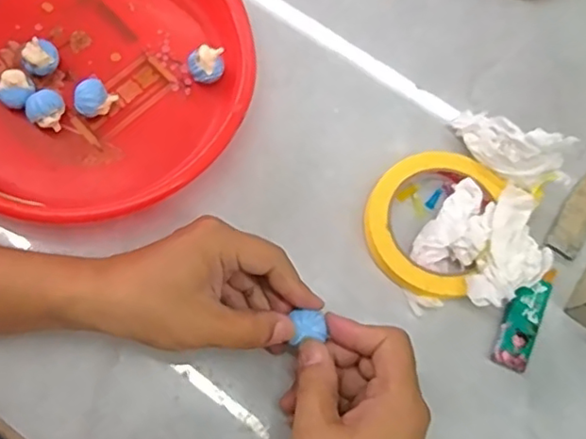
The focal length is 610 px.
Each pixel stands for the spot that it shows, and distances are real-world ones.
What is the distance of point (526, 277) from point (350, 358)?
5.25 inches

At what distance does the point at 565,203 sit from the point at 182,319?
11.91 inches

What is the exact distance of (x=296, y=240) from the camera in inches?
17.75

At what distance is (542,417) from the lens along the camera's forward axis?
1.432 feet

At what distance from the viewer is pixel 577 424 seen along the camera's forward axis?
43.9 cm

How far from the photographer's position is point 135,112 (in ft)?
1.512

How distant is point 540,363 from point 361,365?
0.140 metres

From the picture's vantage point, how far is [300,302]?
378 millimetres

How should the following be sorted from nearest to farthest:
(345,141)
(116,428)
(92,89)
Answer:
(116,428), (92,89), (345,141)

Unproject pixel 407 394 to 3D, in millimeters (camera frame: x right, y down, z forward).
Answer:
(60, 97, 347)

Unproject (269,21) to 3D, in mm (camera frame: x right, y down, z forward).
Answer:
(-22, -158, 492)

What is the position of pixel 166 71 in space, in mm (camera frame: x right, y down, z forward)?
(-102, -117, 474)

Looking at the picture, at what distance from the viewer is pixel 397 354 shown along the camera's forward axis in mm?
360

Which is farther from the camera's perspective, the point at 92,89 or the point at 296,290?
the point at 92,89

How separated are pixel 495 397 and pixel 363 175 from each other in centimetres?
17.9

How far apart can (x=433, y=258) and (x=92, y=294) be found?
241mm

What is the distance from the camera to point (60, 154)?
0.437 meters

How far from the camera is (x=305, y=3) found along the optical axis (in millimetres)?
521

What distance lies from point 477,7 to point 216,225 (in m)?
0.313

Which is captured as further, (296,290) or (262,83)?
(262,83)

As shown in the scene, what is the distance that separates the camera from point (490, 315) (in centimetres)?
45.2

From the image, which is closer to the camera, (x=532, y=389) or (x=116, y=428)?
(x=116, y=428)

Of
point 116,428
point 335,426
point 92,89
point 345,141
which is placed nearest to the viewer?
point 335,426
